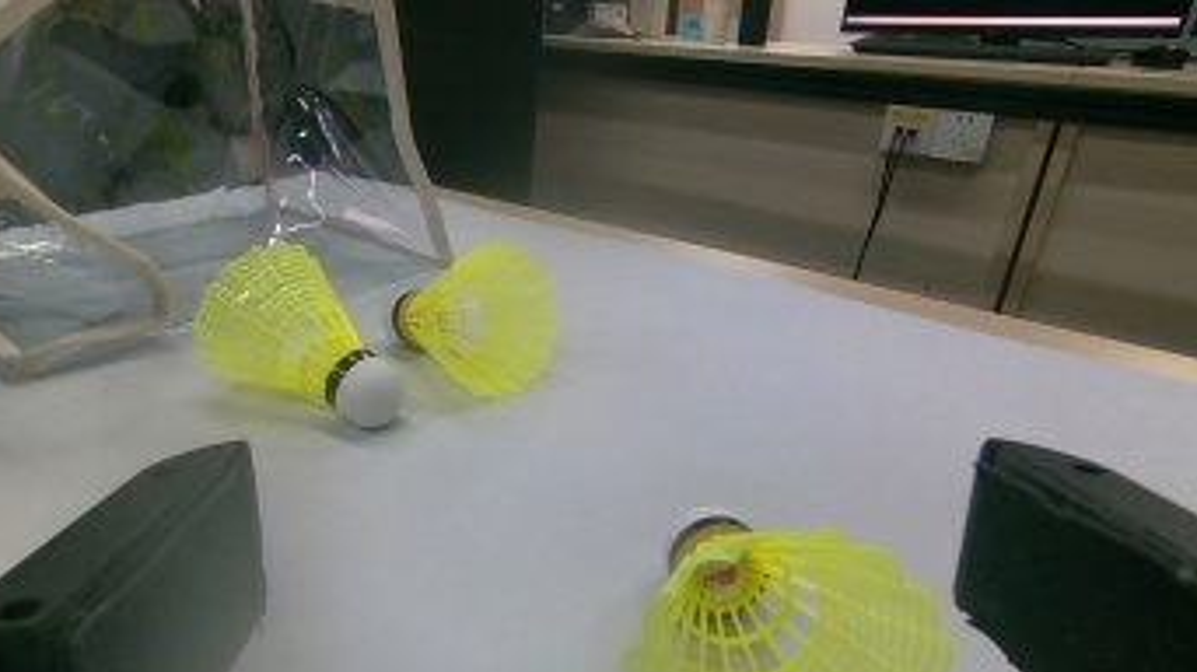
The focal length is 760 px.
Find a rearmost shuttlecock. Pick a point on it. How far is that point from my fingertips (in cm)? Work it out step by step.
Where the fingertips would meet: at (601, 477), depth ≈ 11.2 cm
Rearmost shuttlecock: at (477, 320), depth ≈ 34.4 cm
Forward = object depth − fingertip depth = 34.4 − 11.2 = 23.2 cm
Right of the fingertips ≈ -3.7 cm
Down from the fingertips ≈ -5.4 cm
Total distance = √(forward² + right² + down²) = √(23.2² + (-3.7)² + (-5.4)²) = 24.1 cm
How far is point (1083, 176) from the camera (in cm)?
120.4
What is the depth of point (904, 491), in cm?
26.5
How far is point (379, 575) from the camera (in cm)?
22.1
